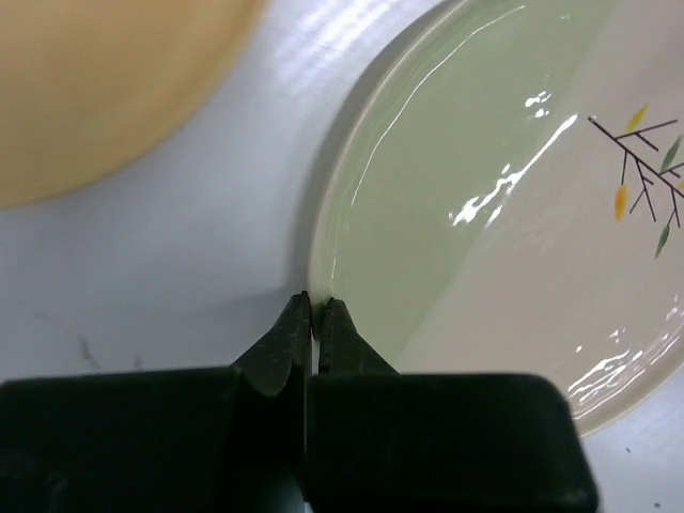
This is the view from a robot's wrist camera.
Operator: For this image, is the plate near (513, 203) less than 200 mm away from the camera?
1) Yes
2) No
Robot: 1
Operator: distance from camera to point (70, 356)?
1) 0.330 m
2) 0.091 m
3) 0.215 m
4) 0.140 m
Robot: 4
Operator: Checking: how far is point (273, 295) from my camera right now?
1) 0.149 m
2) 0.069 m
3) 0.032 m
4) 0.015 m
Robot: 1
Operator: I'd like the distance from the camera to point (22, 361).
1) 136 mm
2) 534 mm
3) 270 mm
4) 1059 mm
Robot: 1
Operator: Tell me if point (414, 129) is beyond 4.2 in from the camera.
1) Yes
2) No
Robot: 1
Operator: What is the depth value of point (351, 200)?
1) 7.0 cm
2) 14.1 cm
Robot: 2
